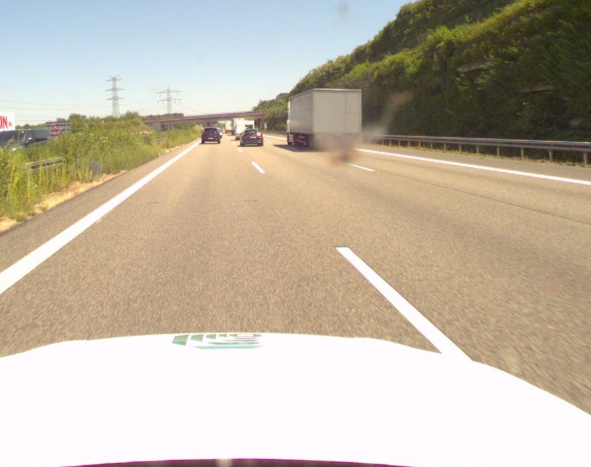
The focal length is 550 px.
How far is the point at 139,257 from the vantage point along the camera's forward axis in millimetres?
6571

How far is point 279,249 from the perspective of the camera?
7.11 m

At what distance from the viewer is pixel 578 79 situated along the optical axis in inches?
983

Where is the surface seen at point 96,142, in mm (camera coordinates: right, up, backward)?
(-7913, 3434, -20565)

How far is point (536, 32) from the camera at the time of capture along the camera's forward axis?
95.7ft

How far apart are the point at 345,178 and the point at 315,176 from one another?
3.48 ft

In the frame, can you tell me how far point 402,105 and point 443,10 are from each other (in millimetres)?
13758

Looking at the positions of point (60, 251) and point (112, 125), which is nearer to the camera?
point (60, 251)

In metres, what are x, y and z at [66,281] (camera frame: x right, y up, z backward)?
(-2.39, -0.50, -5.57)

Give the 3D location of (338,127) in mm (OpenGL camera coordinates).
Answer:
(2353, 6159, -32561)

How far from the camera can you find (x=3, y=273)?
5.72 m

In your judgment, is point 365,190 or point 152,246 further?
point 365,190

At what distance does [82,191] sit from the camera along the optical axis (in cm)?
1352

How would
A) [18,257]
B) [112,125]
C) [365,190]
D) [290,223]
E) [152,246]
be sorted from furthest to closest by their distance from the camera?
[112,125]
[365,190]
[290,223]
[152,246]
[18,257]

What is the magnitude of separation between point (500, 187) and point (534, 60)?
1759cm

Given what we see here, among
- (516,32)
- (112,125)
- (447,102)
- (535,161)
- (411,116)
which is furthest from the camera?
(411,116)

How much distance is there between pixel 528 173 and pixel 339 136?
15.9m

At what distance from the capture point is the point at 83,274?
19.0ft

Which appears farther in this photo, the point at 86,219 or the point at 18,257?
the point at 86,219

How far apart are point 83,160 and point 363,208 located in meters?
10.5

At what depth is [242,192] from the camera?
1327 cm

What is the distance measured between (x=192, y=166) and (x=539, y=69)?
1805 cm

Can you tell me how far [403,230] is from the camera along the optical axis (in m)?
8.52
